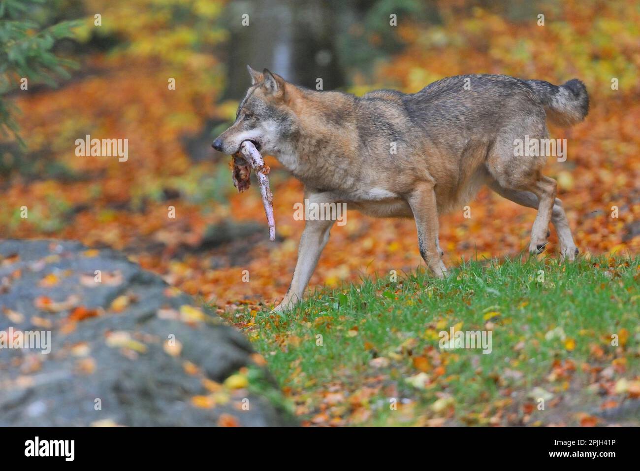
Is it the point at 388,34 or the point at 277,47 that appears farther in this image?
the point at 388,34

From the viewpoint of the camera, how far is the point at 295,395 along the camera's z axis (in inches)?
241

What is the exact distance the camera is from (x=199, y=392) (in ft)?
17.1

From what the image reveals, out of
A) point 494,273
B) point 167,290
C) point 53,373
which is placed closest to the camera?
point 53,373

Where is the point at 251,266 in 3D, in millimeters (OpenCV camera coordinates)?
(-1184, 543, 13336)

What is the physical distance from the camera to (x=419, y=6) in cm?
1884

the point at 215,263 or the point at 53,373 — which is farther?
the point at 215,263

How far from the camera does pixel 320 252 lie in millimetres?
8875

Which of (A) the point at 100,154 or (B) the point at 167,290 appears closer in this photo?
(B) the point at 167,290

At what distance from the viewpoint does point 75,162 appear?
66.2ft

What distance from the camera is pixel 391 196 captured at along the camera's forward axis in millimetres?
8266

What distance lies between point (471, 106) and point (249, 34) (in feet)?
27.7

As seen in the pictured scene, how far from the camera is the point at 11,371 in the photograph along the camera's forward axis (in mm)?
5367

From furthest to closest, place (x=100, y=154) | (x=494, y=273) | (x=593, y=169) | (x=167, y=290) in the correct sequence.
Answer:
(x=100, y=154), (x=593, y=169), (x=494, y=273), (x=167, y=290)

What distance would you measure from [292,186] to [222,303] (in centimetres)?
693

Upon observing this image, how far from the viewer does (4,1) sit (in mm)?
9250

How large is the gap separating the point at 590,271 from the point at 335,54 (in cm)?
1023

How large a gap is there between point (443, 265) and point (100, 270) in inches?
146

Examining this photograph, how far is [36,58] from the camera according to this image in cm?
974

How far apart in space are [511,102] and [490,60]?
1002 cm

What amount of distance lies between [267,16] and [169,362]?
12.0 m

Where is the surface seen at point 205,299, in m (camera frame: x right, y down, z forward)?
(-1.42, 0.79, 9.53)

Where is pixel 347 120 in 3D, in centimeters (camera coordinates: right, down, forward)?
(30, -126, 845)
